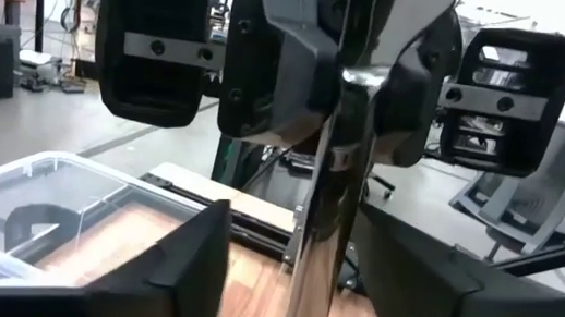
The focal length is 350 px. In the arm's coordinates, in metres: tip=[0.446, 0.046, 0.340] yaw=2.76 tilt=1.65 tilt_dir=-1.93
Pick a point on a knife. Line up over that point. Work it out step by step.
Knife: at (324, 234)
Where the gripper would land: (293, 223)
Error right in the picture ≈ 0.005 m
Error up in the picture ≈ -0.017 m
Picture right, in the arm's axes = (cos(yaw), sin(yaw)) = (cos(2.76), sin(2.76)) = (-0.928, 0.372)
Picture up, in the arm's axes = (-sin(yaw), cos(yaw)) = (-0.372, -0.928)
Move = error right × picture right + error up × picture up = 0.005 × (-0.928, 0.372) + (-0.017) × (-0.372, -0.928) = (0.002, 0.018) m
New position = tip + move = (0.446, 0.046) + (0.002, 0.018) = (0.448, 0.064) m
Length of the move = √(0.002² + 0.018²) = 0.018 m
Lined up before the move (within 0.02 m)? 0.018 < 0.02, so yes
